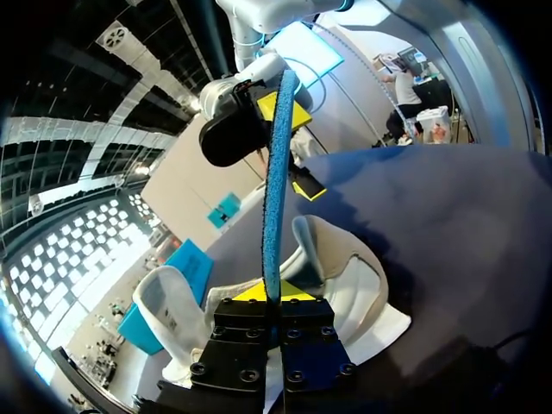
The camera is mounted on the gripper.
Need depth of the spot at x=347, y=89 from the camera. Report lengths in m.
Approximately 1.800m.
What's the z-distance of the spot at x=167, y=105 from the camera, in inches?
Approximately 182.7in.
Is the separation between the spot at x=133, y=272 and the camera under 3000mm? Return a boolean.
False
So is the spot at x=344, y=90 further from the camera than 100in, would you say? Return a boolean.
False
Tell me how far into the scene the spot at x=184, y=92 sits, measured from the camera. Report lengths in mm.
Approximately 4460mm.
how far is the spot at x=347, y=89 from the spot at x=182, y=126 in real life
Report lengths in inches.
Approximately 242.1in.
